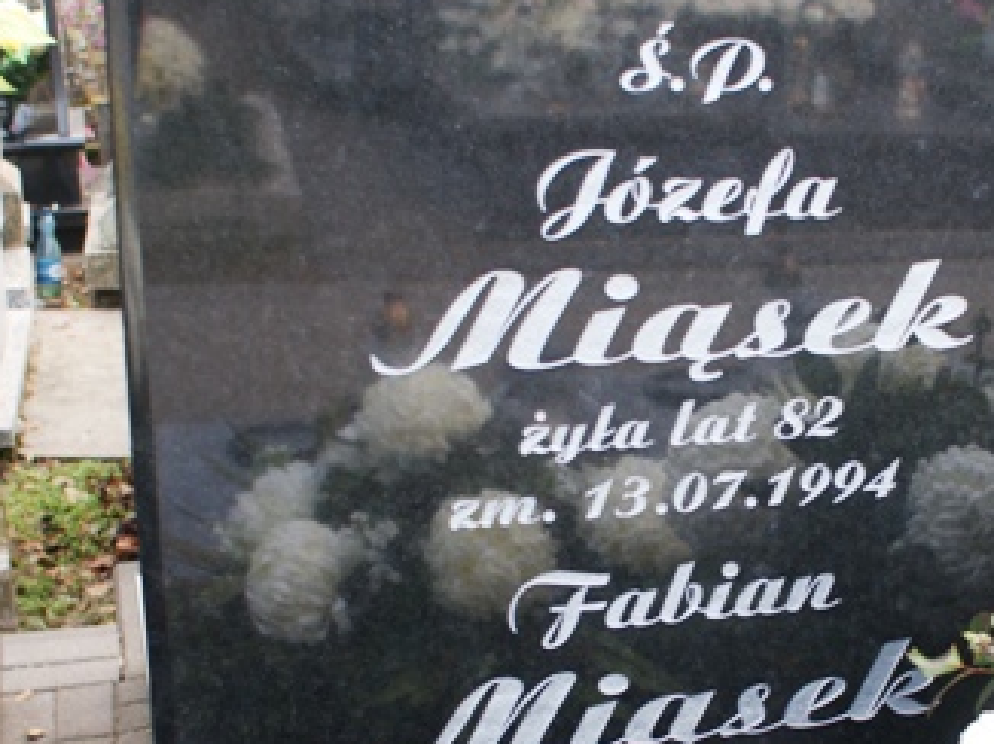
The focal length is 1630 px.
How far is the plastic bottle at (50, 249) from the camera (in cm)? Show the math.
Edge pixels: (45, 207), (50, 302)
Physical size ≈ 31.8 cm
Size in the image = √((50 - 45)² + (302 - 207)²) = 95 px
Depth = focal length · physical size / size in the image = 1630 · 31.8 / 95 = 545.6 cm
